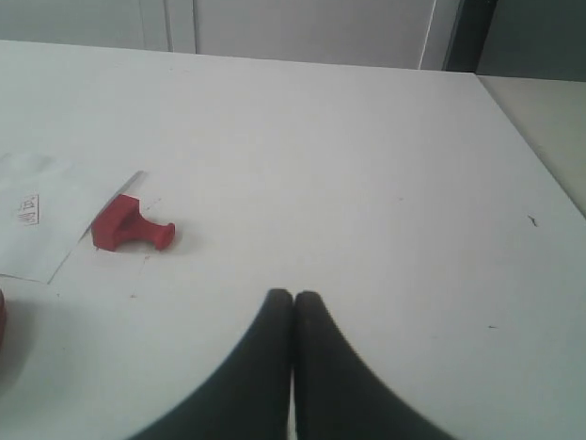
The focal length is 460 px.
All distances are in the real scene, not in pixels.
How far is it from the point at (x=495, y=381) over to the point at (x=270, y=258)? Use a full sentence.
The real-world distance between the point at (x=495, y=381) and the point at (x=270, y=258) is approximately 170mm.

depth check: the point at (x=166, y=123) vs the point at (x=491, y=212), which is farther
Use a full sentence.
Out of the point at (x=166, y=123) and the point at (x=491, y=212), the one further from the camera is the point at (x=166, y=123).

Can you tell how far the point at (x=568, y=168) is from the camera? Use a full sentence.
From the viewpoint of this photo, the point at (x=568, y=168) is 504mm away.

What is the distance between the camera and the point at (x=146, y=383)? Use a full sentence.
Along the camera's viewing axis, the point at (x=146, y=383) is 274mm out.

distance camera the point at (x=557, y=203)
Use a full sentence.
Looking through the camera, the point at (x=557, y=203) is about 439mm away.

